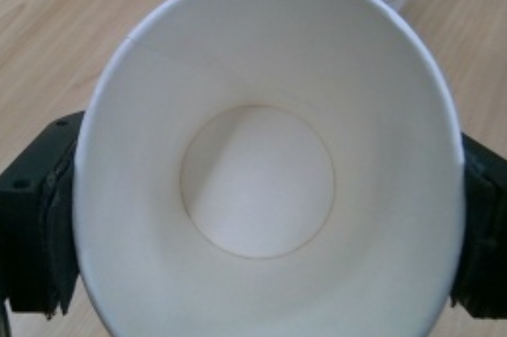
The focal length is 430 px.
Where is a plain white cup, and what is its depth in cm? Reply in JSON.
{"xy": [272, 219], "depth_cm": 11.2}
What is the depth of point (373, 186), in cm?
9.3
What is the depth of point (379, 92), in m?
0.087
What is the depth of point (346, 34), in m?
0.085
